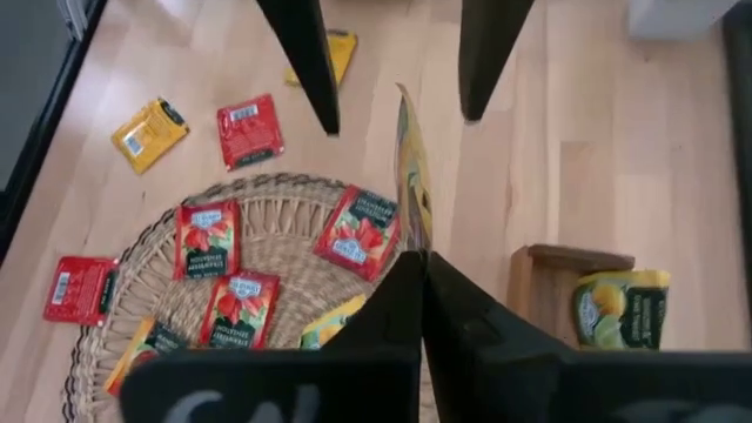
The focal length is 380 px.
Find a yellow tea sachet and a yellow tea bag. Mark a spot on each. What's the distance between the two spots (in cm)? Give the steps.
Yellow tea sachet: at (619, 297), depth: about 27.7 cm
Yellow tea bag: at (155, 129), depth: about 42.7 cm
Offset in the image plane: about 45.3 cm
Depth offset = 42.7 - 27.7 = 15.0 cm
Straight-line distance = sqrt(offset in the image plane^2 + depth offset^2) = sqrt(45.3^2 + 15.0^2) = 47.7 cm
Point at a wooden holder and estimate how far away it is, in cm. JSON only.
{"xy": [546, 268], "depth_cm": 33.0}
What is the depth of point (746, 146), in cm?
33.6
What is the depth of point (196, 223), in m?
0.381
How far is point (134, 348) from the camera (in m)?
0.356
